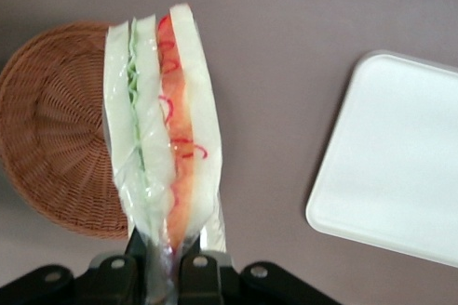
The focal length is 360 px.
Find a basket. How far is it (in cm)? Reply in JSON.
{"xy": [48, 141], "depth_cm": 51.4}
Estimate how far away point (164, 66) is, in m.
0.159
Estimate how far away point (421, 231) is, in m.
0.519
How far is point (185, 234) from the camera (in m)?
0.133
